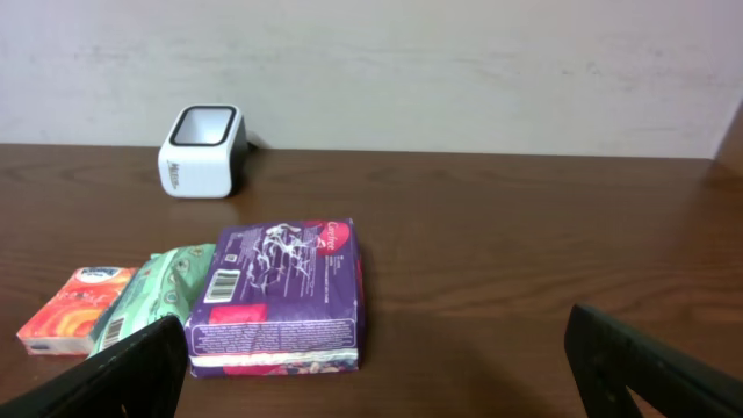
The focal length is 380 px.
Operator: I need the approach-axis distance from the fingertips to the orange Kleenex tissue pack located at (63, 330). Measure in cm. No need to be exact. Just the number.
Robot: 13
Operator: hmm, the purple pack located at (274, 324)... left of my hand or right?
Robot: left
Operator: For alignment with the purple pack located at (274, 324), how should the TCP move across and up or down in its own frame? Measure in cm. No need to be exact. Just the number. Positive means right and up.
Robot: [-6, -10]
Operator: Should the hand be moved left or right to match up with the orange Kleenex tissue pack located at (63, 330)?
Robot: left
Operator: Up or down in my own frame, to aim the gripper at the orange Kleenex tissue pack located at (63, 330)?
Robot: down
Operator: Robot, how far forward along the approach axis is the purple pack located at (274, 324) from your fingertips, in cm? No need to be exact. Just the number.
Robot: 12
